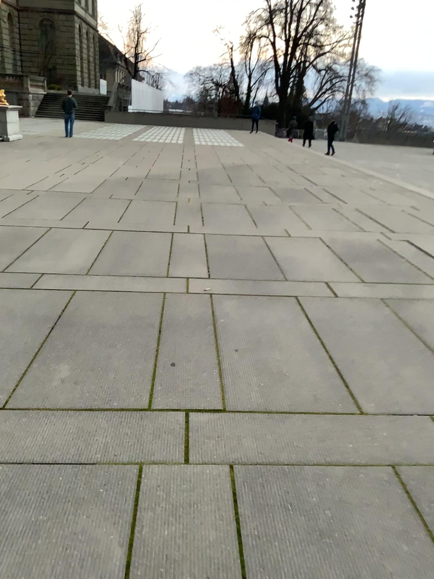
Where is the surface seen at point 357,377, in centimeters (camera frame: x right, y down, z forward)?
(85, 57, 288)

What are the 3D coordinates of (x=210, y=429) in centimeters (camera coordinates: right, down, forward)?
(-3, 72, 235)

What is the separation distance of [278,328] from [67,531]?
2067mm

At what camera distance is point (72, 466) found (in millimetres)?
2066

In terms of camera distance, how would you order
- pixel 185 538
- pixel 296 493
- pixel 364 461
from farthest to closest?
pixel 364 461 > pixel 296 493 > pixel 185 538

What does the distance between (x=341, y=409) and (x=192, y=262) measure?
250cm

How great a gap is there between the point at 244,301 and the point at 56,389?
1.76 meters

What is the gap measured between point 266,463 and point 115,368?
1.11m

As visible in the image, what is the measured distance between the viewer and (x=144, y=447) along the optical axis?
86.7 inches

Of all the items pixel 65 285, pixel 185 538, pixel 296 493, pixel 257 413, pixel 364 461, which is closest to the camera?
pixel 185 538

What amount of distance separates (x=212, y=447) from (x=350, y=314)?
1946 millimetres

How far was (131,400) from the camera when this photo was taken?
2.55 meters

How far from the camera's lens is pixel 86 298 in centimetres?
380

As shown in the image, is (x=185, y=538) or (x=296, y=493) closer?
(x=185, y=538)

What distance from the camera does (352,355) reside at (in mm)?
3137

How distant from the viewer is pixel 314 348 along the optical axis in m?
3.20

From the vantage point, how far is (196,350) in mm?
3094

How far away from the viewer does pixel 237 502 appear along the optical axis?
193cm

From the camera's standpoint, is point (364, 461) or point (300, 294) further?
point (300, 294)

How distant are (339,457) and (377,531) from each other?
1.38 ft

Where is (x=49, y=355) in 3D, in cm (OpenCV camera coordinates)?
(-102, 44, 295)

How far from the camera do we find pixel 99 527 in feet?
5.81

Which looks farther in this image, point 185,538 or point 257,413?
point 257,413
